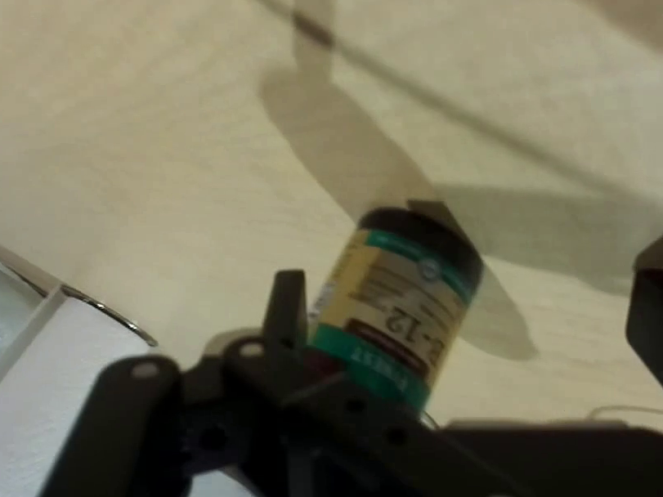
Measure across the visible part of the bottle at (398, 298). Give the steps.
Actual size: about 4.3 cm
Edges: (334, 267), (459, 328)
Size in pixels = sqrt((459 - 334)^2 + (328 - 267)^2) = 139 px
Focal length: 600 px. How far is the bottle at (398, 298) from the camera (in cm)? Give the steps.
Distance from the camera = focal length * actual size / size in pixels = 600 * 4.3 / 139 = 18.6 cm
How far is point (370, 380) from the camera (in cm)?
16.2
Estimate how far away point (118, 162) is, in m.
0.298
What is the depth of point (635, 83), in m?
0.121
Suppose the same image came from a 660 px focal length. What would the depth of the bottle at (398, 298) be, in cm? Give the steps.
Distance from the camera = focal length * actual size / size in pixels = 660 * 4.3 / 139 = 20.4 cm
